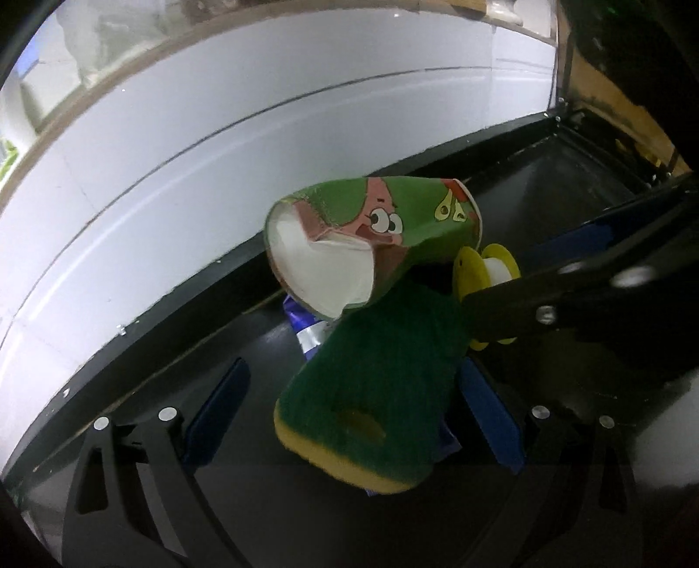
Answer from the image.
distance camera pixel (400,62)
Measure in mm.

133 mm

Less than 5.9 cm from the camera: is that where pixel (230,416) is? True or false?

false

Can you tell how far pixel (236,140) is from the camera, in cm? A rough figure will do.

12 cm

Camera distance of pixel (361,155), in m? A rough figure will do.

0.17 m

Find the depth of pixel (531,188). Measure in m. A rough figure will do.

0.23 m

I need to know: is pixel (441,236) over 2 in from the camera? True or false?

true

